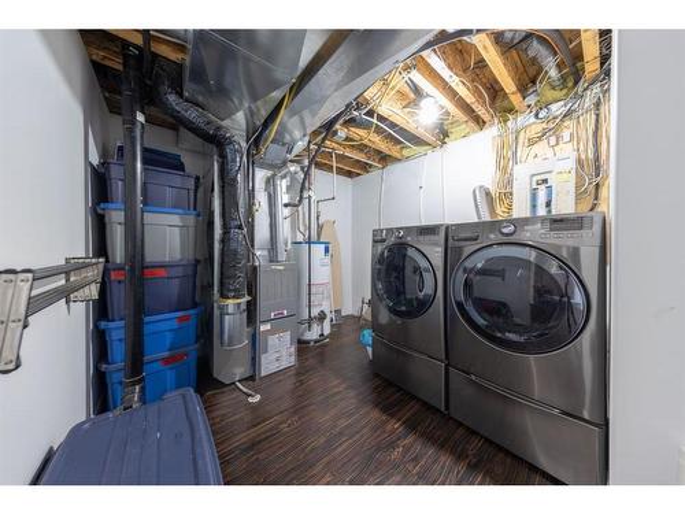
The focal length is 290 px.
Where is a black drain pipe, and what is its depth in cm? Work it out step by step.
Location: (133, 224)
Edge pixels: (130, 45), (133, 405)
Span in the image = √((133 - 130)² + (405 - 45)²) = 360 px
Actual span ≈ 187.9 cm
Distance = focal length · actual span / span in the image = 290 · 187.9 / 360 = 151.4 cm
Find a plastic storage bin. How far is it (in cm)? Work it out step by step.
Location: (140, 447)
Edge pixels: (48, 463), (211, 436)
Span in the image = √((211 - 48)² + (463 - 436)²) = 165 px
Actual span ≈ 57.1 cm
Distance = focal length · actual span / span in the image = 290 · 57.1 / 165 = 100.4 cm
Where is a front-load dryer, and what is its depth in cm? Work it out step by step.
Location: (530, 339)
Edge pixels: (514, 221), (552, 473)
Span in the image = √((552 - 514)² + (473 - 221)²) = 255 px
Actual span ≈ 119.8 cm
Distance = focal length · actual span / span in the image = 290 · 119.8 / 255 = 136.2 cm
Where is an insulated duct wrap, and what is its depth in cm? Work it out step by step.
Location: (228, 181)
Edge pixels: (162, 66), (244, 299)
Span in the image = √((244 - 162)² + (299 - 66)²) = 247 px
Actual span ≈ 152.4 cm
Distance = focal length · actual span / span in the image = 290 · 152.4 / 247 = 178.9 cm
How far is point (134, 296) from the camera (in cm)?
149.8
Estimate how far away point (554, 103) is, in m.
2.06
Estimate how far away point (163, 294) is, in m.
1.75
